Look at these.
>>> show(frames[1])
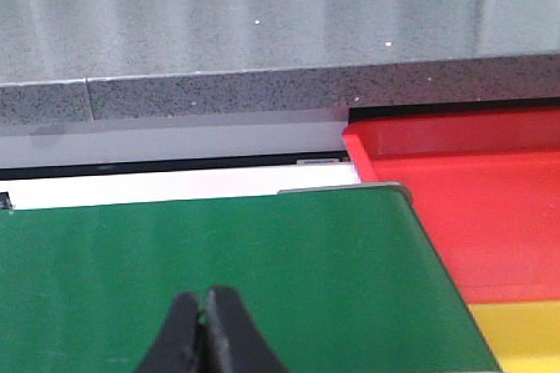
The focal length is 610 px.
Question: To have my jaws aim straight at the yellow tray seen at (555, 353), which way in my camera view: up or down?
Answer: Down.

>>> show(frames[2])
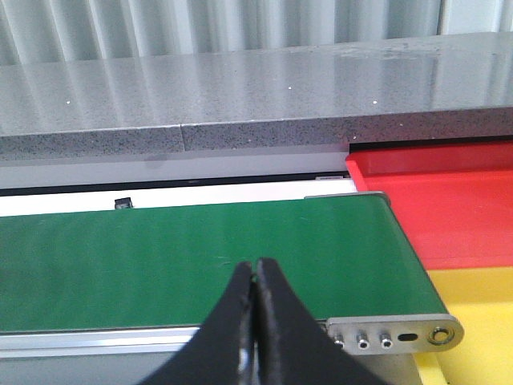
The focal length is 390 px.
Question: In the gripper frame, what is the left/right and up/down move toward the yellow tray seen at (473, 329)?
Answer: Right by 16.6 cm / down by 14.4 cm.

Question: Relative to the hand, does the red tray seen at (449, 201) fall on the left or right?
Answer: Right.

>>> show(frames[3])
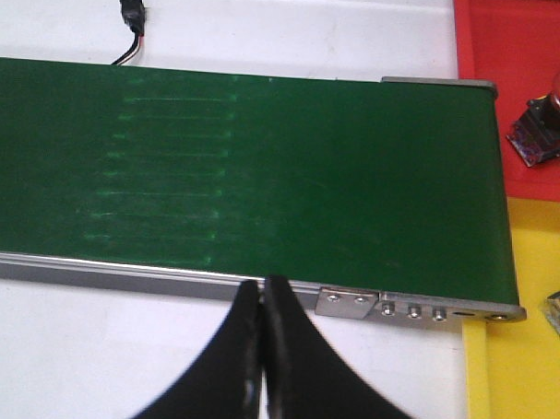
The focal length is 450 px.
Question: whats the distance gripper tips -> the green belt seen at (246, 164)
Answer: 18.7 cm.

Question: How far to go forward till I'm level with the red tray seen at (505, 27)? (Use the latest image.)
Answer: 35.5 cm.

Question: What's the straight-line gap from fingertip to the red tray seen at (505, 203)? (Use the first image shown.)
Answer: 42.1 cm.

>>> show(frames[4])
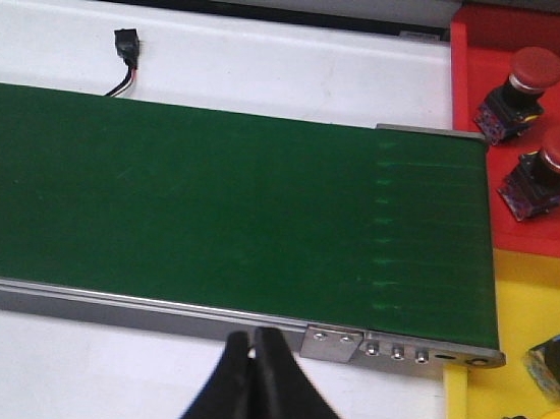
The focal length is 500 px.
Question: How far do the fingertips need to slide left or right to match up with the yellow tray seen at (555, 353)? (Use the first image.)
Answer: Right by 18.4 cm.

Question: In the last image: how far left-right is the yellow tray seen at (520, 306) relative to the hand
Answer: Right by 19.0 cm.

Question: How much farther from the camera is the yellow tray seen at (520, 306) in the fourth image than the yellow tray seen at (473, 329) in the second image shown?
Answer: 5.7 cm.

